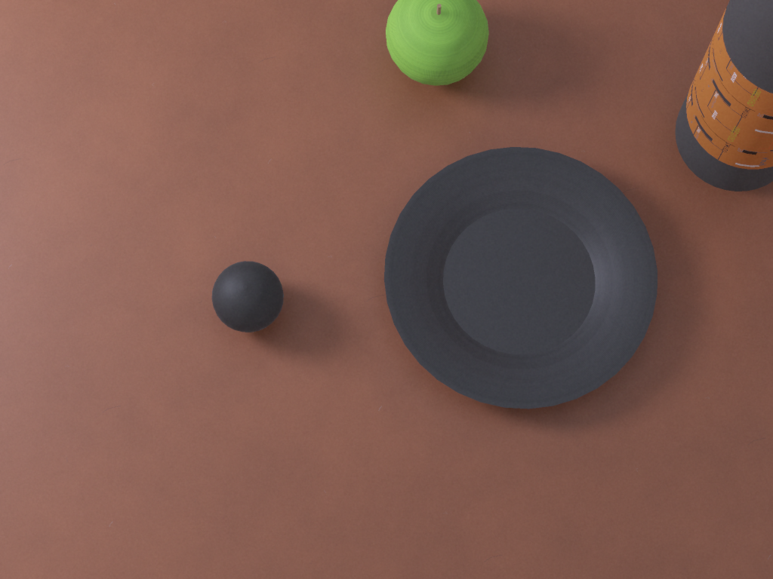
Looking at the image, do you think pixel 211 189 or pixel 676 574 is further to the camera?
pixel 211 189

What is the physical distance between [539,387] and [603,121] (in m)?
0.182

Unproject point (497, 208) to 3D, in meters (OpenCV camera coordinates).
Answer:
(0.068, -0.050, 1.010)

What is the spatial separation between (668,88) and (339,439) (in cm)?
30.7

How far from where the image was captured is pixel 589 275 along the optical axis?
3.279 ft

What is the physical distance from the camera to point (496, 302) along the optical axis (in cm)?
99.4

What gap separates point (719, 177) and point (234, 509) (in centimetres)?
35.7

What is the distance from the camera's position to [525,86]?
1.038m

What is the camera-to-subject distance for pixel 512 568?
0.954 metres

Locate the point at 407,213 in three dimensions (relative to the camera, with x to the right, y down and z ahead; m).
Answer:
(0.013, -0.046, 0.997)

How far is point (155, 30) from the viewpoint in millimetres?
1049

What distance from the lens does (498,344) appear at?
98.7cm

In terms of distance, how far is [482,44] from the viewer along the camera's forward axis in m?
1.003

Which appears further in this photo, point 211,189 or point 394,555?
point 211,189

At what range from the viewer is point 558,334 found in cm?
98.9

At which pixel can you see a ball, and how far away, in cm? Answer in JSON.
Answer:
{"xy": [247, 296], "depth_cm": 95.6}

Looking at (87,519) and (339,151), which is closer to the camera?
(87,519)

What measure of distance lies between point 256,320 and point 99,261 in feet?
0.377
